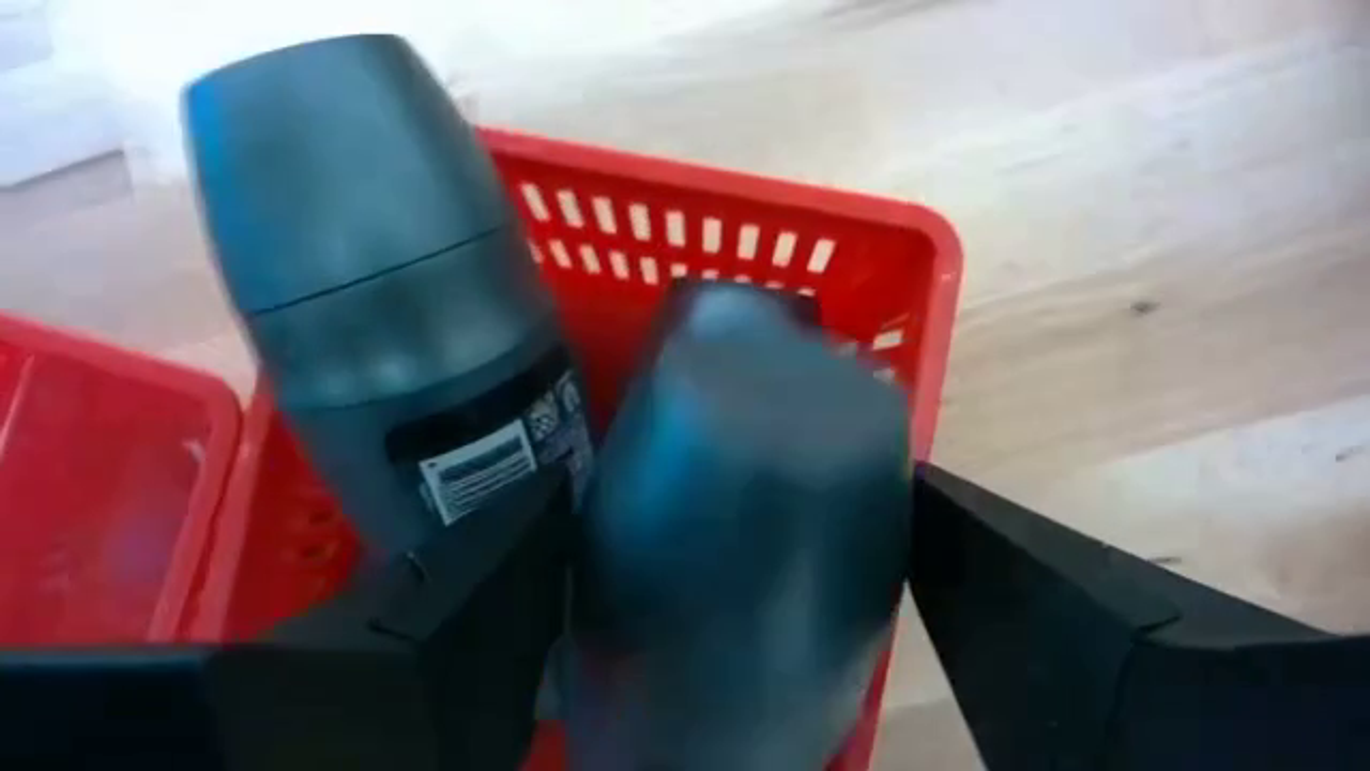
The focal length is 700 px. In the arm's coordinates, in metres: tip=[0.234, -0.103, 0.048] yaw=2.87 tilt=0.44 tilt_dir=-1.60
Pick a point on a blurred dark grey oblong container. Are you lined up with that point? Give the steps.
Blurred dark grey oblong container: pixel (739, 493)
Going straight down, the gripper lands at: (749, 505)
Error right in the picture: about 0.000 m
Error up in the picture: about 0.005 m
Picture right, in the arm's axes = (cos(yaw), sin(yaw)) = (cos(2.87), sin(2.87)) = (-0.963, 0.268)
Picture up, in the arm's axes = (-sin(yaw), cos(yaw)) = (-0.268, -0.963)
Move = error right * picture right + error up * picture up = 0.000 * (-0.963, 0.268) + 0.005 * (-0.268, -0.963) = (-0.001, -0.005) m
Target = tip + move = (0.234, -0.103) + (-0.001, -0.005) = (0.233, -0.108) m
Length of the move = sqrt((-0.001)^2 + (-0.005)^2) = 0.005 m
Lined up (within 0.02 m)? 0.005 < 0.02, so yes
